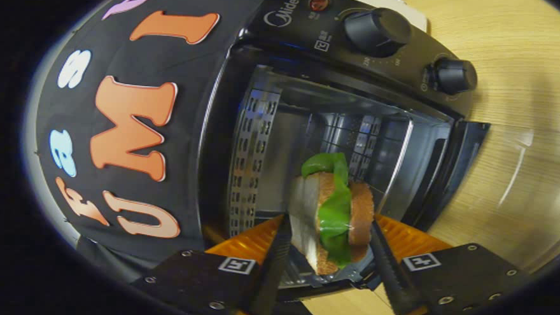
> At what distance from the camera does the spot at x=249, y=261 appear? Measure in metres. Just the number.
0.079
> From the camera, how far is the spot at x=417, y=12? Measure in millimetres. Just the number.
156
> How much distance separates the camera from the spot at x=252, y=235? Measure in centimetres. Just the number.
11.6
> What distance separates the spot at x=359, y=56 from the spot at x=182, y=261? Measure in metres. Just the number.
0.153
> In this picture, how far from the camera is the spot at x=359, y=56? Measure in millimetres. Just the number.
100
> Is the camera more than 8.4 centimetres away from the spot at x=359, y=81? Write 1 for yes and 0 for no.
1
